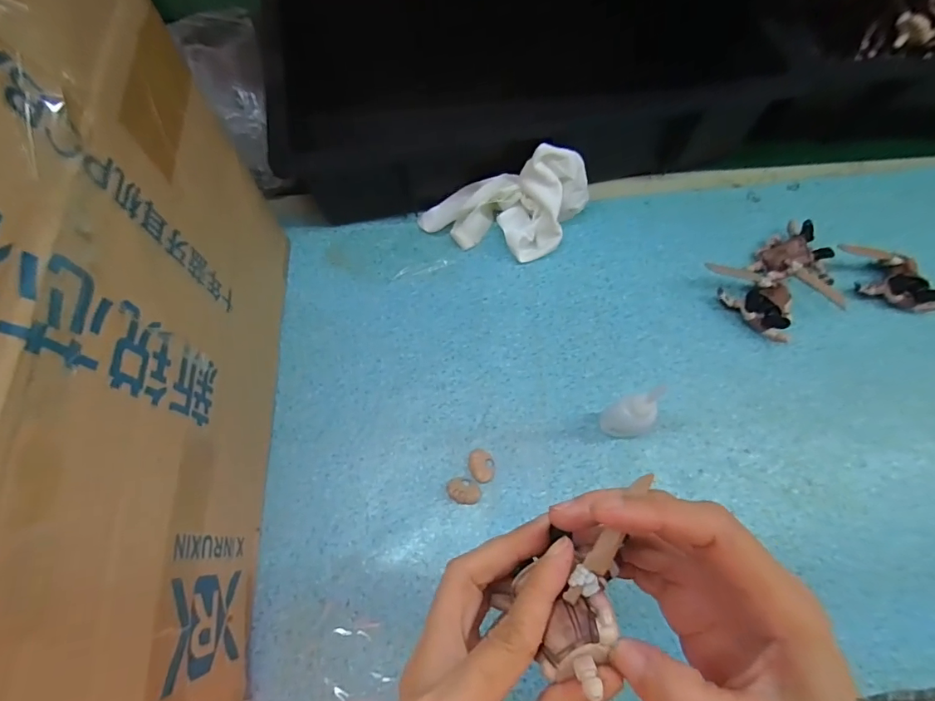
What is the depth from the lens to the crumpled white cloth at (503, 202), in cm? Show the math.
Edge pixels: (429, 233), (576, 151)
True size across the view ≈ 14.4 cm
Apparent size = sqrt((576 - 429)^2 + (233 - 151)^2) = 168 px
Focal length ≈ 470 px
Depth = focal length * true size / apparent size = 470 * 14.4 / 168 = 40.3 cm
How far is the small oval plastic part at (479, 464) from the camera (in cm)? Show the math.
Edge pixels: (481, 449), (481, 483)
True size across the view ≈ 2.6 cm
Apparent size = 483 - 449 = 34 px
Depth = focal length * true size / apparent size = 470 * 2.6 / 34 = 35.9 cm
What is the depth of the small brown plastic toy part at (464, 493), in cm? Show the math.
Edge pixels: (446, 491), (481, 491)
True size across the view ≈ 2.6 cm
Apparent size = 481 - 446 = 35 px
Depth = focal length * true size / apparent size = 470 * 2.6 / 35 = 34.9 cm
